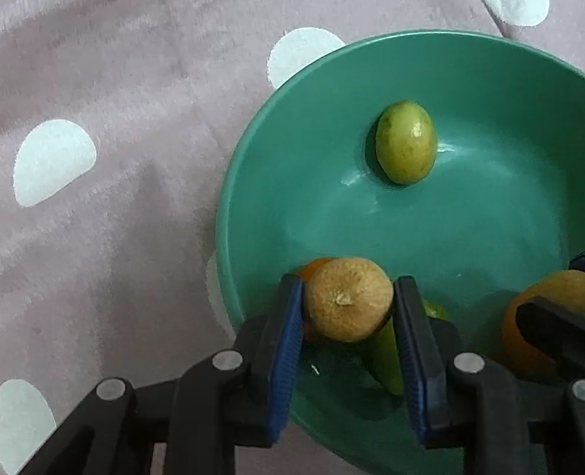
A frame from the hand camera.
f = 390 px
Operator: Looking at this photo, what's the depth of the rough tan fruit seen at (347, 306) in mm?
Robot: 105
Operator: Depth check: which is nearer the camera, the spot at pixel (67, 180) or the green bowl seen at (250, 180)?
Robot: green bowl seen at (250, 180)
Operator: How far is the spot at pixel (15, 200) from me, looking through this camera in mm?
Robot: 217
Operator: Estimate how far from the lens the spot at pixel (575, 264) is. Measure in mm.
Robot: 115
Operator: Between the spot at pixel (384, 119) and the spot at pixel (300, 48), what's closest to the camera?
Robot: spot at pixel (384, 119)
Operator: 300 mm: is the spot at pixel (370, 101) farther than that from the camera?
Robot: no
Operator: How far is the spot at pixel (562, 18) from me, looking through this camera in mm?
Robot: 240
